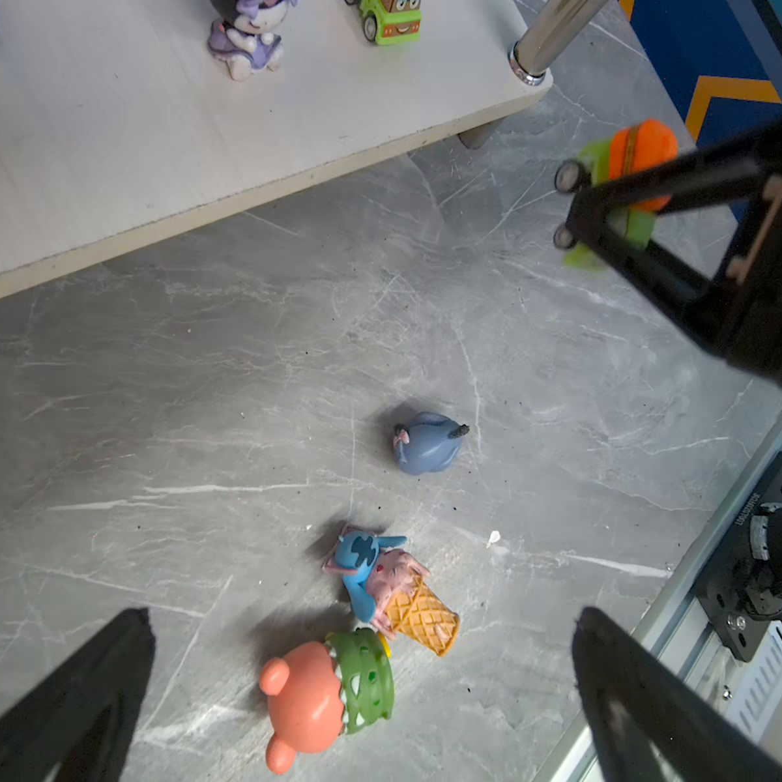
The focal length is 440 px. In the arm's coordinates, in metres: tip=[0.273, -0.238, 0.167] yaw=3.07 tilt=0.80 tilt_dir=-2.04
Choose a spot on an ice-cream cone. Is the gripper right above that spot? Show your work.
Ice-cream cone: at (395, 589)
Spot straight below the gripper: (250, 559)
Offset right in the picture ≈ 0.068 m
Offset up in the picture ≈ -0.013 m
Picture right, in the arm's axes = (cos(yaw), sin(yaw)) = (cos(3.07), sin(3.07)) = (-0.997, 0.072)
Picture up, in the arm's axes = (-sin(yaw), cos(yaw)) = (-0.072, -0.997)
Move = offset right · picture right + offset up · picture up = 0.068 · (-0.997, 0.072) + (-0.013) · (-0.072, -0.997) = (-0.067, 0.018) m
Target = tip + move = (0.273, -0.238) + (-0.067, 0.018) = (0.206, -0.220) m
Distance to move = √((-0.067)² + 0.018²) = 0.069 m
Lined up (within 0.02 m)? 0.069 ≥ 0.02, so no
